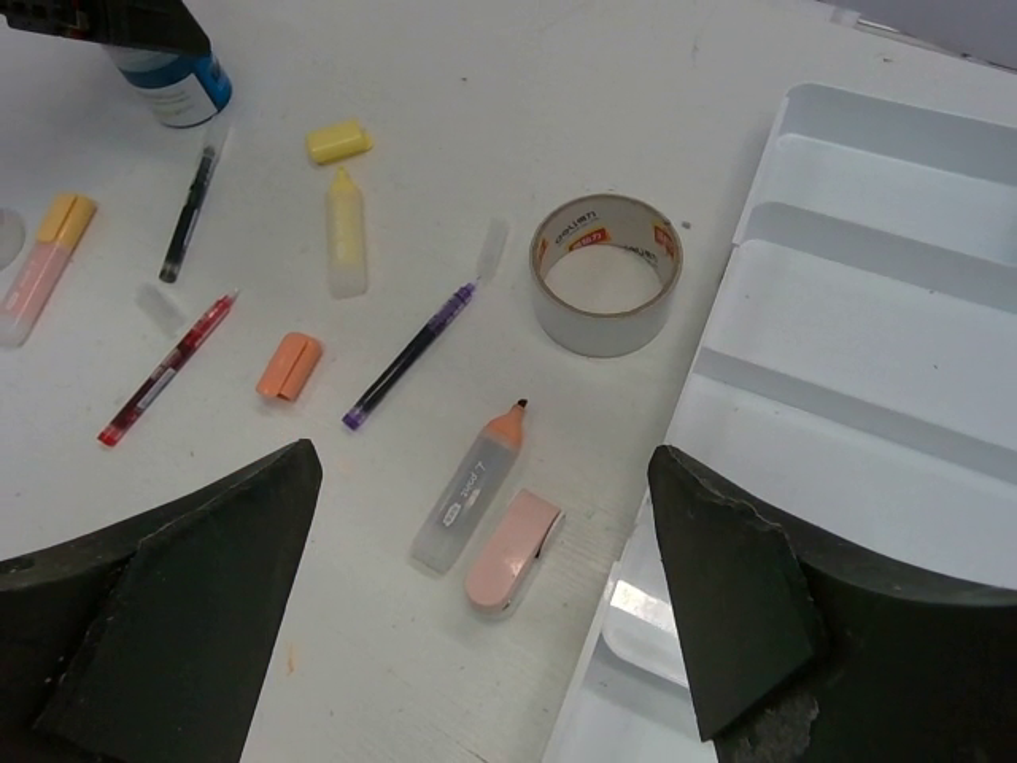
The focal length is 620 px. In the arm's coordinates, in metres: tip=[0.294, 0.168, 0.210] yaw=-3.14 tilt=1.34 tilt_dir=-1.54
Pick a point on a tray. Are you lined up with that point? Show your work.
Tray: pixel (858, 318)
Going straight down, the gripper lands at: (529, 577)
Error right in the picture: about 0.191 m
Error up in the picture: about 0.146 m
Picture right, in the arm's axes = (cos(yaw), sin(yaw)) = (cos(-3.14), sin(-3.14)) = (-1.000, -0.002)
Picture up, in the arm's axes = (-sin(yaw), cos(yaw)) = (0.002, -1.000)
Move = error right * picture right + error up * picture up = 0.191 * (-1.000, -0.002) + 0.146 * (0.002, -1.000) = (-0.191, -0.146) m
Target = tip + move = (0.294, 0.168) + (-0.191, -0.146) = (0.103, 0.022) m
Distance to move = sqrt((-0.191)^2 + (-0.146)^2) = 0.240 m
Lined up (within 0.02 m)? 0.240 >= 0.02, so no
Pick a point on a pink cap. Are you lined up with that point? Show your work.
Pink cap: pixel (512, 550)
Going straight down, the gripper lands at: (529, 577)
Error right in the picture: about -0.007 m
Error up in the picture: about 0.010 m
Picture right, in the arm's axes = (cos(yaw), sin(yaw)) = (cos(-3.14), sin(-3.14)) = (-1.000, -0.002)
Picture up, in the arm's axes = (-sin(yaw), cos(yaw)) = (0.002, -1.000)
Move = error right * picture right + error up * picture up = -0.007 * (-1.000, -0.002) + 0.010 * (0.002, -1.000) = (0.007, -0.010) m
Target = tip + move = (0.294, 0.168) + (0.007, -0.010) = (0.301, 0.158) m
Distance to move = sqrt(0.007^2 + (-0.010)^2) = 0.012 m
Lined up (within 0.02 m)? 0.012 < 0.02, so yes
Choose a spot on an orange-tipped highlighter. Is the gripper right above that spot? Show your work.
Orange-tipped highlighter: pixel (474, 485)
Going straight down, the gripper lands at: (529, 577)
Error right in the picture: about -0.030 m
Error up in the picture: about 0.049 m
Picture right, in the arm's axes = (cos(yaw), sin(yaw)) = (cos(-3.14), sin(-3.14)) = (-1.000, -0.002)
Picture up, in the arm's axes = (-sin(yaw), cos(yaw)) = (0.002, -1.000)
Move = error right * picture right + error up * picture up = -0.030 * (-1.000, -0.002) + 0.049 * (0.002, -1.000) = (0.030, -0.049) m
Target = tip + move = (0.294, 0.168) + (0.030, -0.049) = (0.324, 0.119) m
Distance to move = sqrt(0.030^2 + (-0.049)^2) = 0.057 m
Lined up (within 0.02 m)? 0.057 >= 0.02, so no
